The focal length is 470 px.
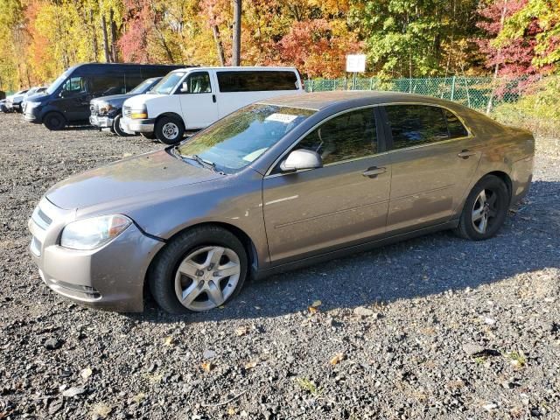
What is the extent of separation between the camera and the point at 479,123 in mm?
4844

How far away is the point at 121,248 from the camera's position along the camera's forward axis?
3.15 meters

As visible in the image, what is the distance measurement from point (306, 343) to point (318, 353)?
131 millimetres

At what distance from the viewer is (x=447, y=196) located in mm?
4566

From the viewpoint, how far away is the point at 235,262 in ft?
11.8

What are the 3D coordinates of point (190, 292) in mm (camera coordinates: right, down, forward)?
(-654, 603, 3459)

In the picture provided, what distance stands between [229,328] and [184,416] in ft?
2.94

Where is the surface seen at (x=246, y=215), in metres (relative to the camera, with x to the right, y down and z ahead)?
(-0.25, 0.04, 3.51)

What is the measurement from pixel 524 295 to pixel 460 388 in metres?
1.50

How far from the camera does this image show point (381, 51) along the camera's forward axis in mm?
23016

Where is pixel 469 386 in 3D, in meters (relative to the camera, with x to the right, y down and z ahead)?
(1.11, 1.03, 2.77)

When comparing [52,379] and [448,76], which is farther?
[448,76]

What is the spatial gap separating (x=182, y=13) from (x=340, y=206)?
33032 mm

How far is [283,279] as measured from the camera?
4109 millimetres

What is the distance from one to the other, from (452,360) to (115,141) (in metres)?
11.7

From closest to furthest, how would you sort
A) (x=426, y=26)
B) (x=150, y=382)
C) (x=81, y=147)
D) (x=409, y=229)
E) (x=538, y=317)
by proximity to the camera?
1. (x=150, y=382)
2. (x=538, y=317)
3. (x=409, y=229)
4. (x=81, y=147)
5. (x=426, y=26)

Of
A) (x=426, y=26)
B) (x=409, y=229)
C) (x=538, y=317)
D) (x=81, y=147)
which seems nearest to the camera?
(x=538, y=317)

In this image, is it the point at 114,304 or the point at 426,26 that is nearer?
the point at 114,304

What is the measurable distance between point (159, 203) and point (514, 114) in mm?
13081

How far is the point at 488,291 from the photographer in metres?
3.92

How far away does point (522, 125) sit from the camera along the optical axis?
12.8 metres

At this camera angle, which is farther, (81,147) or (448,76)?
(448,76)

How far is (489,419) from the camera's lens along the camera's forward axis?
8.21 feet
